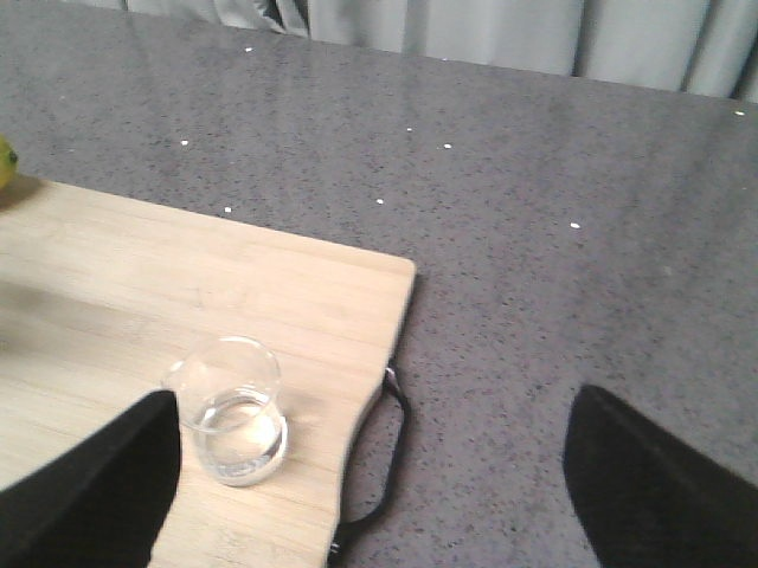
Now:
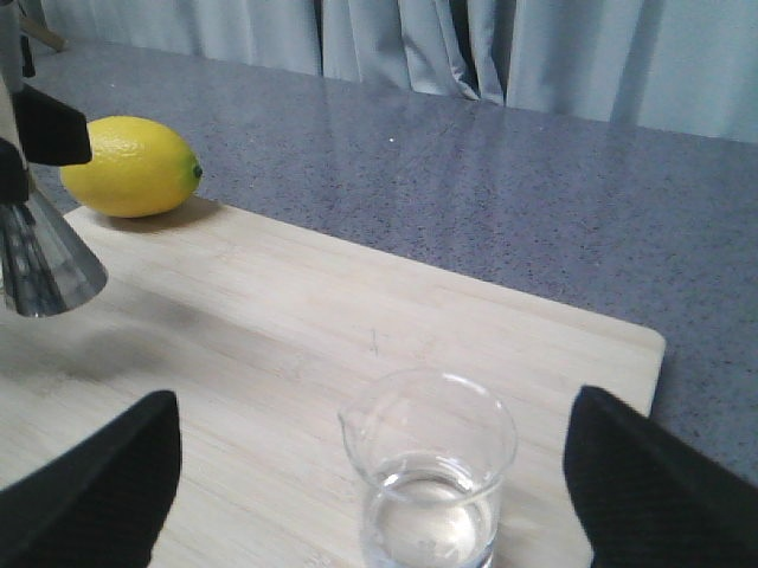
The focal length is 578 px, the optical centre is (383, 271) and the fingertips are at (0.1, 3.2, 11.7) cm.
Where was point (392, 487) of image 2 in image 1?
[211, 418]
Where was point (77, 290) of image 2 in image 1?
out of view
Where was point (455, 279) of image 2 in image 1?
[263, 234]
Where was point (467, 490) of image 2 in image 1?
[264, 403]
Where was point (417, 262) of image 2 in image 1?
[232, 221]
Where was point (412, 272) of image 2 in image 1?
[228, 232]
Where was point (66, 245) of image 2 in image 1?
out of view
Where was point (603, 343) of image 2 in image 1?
[372, 275]
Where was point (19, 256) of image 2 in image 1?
out of view
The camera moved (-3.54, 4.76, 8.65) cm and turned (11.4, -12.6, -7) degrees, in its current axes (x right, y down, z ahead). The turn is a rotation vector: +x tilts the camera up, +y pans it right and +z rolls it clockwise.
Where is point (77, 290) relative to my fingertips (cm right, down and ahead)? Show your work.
Match in image 1: out of view, so can't triangulate
Depth by eye ~ 24.2 cm
Right of the camera = (x - centre x) * depth / focal length = (77 - 383) * 24.2 / 578 = -12.8 cm
Down from the camera = (y - centre y) * depth / focal length = (290 - 271) * 24.2 / 578 = 0.8 cm
From the fingertips = (right, down, depth) - fingertips = (-12.8, 0.8, 24.2) - (0.1, 3.2, 11.7) = (-12.9, -2.4, 12.5) cm
Would closing now pinch that exact spot? no
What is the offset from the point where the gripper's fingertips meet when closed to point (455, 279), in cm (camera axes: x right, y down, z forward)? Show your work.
Match in image 1: (263, 234)
Lens distortion: small
Without the rotation = (263, 234) rotated by (-11.4, 12.6, 7) degrees = (390, 343)
Parallax in x = 390 - 455 = -65 px
Pixels from centre = 390 - 383 = 7 px
Depth = (focal length * move right - pixels from centre * move ahead) / parallax = (578 * (-3.54) - 7 * 8.65) / (-65) = (-2046.12 - 60.55) / (-65) = -2106.67 / (-65) = 32.4 cm
Right of the camera = (x - centre x) * depth / focal length = (455 - 383) * 32.4 / 578 = 4.0 cm
Down from the camera = (y - centre y) * depth / focal length = (279 - 271) * 32.4 / 578 = 0.4 cm
From the fingertips = (right, down, depth) - fingertips = (4.0, 0.4, 32.4) - (0.1, 3.2, 11.7) = (3.9, -2.8, 20.7) cm
Would closing now pinch that exact spot? no
